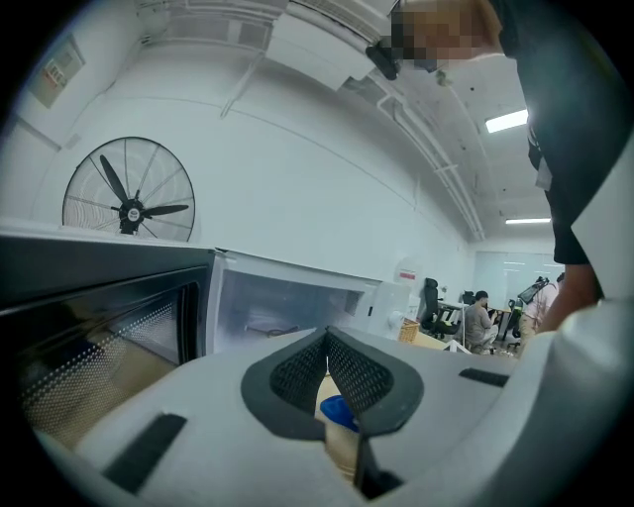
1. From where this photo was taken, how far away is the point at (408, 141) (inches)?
77.4
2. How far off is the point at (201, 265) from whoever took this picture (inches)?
6.0
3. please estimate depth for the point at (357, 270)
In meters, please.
1.540
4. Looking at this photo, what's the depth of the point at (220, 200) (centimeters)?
96.2
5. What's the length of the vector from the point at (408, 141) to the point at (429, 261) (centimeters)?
211.7
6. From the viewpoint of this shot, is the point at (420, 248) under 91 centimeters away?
Nope.
